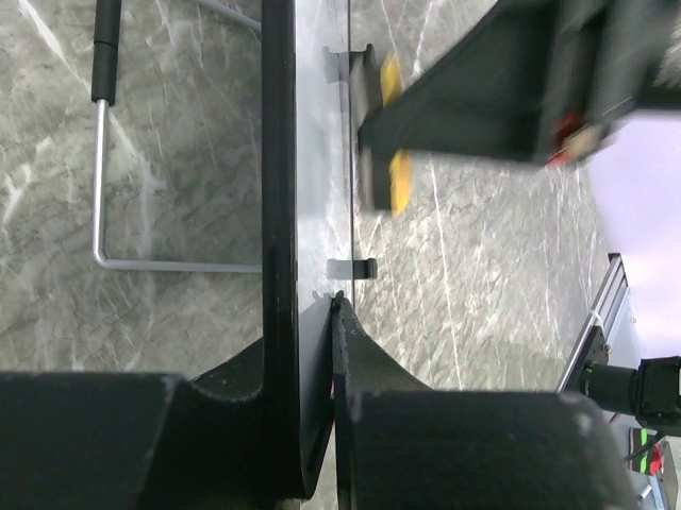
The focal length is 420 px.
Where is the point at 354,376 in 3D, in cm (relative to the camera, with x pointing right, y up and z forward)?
(0.3, -2.3, 7.9)

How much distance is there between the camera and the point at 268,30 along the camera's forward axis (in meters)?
0.085

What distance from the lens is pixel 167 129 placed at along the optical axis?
0.221 meters

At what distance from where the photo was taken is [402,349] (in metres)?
0.340

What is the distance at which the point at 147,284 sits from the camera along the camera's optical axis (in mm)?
211

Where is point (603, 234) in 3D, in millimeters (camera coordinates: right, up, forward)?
(455, 40, 709)

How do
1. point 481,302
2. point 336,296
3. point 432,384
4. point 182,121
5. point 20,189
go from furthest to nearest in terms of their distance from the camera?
point 481,302 > point 432,384 > point 182,121 > point 20,189 > point 336,296

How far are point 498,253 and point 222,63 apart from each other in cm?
33.9

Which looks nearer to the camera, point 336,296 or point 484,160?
point 336,296

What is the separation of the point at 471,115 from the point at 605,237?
26.66 inches

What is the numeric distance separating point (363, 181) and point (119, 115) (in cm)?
12.5

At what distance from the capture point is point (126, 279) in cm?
20.4

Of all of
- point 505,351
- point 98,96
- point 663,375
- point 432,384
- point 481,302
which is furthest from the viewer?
point 663,375

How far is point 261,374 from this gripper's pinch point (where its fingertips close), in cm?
7.0

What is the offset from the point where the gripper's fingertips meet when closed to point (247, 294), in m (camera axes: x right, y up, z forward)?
(-0.049, -0.004, 0.099)

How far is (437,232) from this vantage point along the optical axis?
381 millimetres

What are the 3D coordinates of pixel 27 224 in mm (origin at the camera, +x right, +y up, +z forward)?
(-135, 14, 179)

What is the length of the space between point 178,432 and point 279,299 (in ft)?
0.164

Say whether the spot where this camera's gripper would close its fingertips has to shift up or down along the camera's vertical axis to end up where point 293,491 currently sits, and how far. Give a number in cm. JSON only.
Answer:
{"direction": "down", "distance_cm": 2.7}

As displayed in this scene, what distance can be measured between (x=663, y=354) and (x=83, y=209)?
39.06 inches

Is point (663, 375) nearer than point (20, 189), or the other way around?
point (20, 189)

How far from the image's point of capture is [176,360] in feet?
0.717

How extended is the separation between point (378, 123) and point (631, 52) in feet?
0.327

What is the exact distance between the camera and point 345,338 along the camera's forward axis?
4.01 inches

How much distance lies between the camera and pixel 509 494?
0.029m

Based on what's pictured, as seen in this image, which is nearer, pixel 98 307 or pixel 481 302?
pixel 98 307

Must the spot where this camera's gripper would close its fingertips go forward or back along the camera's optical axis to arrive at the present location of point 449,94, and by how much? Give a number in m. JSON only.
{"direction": "forward", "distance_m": 0.031}
